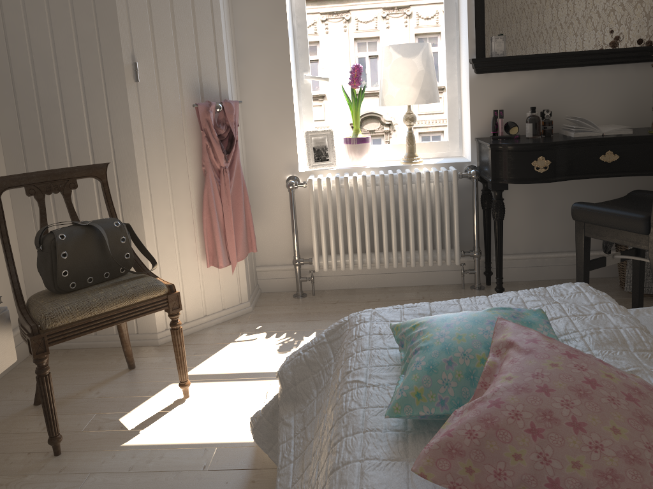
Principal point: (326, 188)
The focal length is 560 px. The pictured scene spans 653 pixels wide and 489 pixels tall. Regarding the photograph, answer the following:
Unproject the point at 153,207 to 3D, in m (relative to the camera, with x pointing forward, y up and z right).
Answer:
(2.59, -0.09, -0.80)

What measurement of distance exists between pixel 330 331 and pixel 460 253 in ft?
5.28

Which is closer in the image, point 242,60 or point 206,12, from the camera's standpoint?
point 206,12

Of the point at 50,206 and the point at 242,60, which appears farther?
the point at 242,60

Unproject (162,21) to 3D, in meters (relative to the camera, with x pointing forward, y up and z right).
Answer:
(2.55, 0.76, -0.74)

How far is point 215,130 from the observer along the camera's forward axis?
275cm

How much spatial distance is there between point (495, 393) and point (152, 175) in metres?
2.04

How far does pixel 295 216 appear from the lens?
3083 mm

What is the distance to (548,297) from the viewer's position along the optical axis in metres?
1.50

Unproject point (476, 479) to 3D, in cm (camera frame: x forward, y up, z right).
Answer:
(81, -42, 22)

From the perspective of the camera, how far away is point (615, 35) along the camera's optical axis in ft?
9.59

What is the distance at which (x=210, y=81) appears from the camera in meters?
2.74

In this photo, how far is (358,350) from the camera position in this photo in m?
1.36

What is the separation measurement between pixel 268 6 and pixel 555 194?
1.86 meters

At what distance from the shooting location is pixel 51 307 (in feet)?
6.12

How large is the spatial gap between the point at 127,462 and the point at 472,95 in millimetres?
2322

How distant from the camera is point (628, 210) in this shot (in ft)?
7.16

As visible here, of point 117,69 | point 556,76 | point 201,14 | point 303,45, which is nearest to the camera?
point 117,69

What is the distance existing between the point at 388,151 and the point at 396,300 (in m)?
0.88

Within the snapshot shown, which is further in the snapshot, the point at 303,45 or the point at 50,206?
the point at 303,45

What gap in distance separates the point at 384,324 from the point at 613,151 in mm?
1764

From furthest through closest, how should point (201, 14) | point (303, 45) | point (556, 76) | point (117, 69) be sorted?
point (303, 45)
point (556, 76)
point (201, 14)
point (117, 69)

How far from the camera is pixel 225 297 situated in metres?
2.89
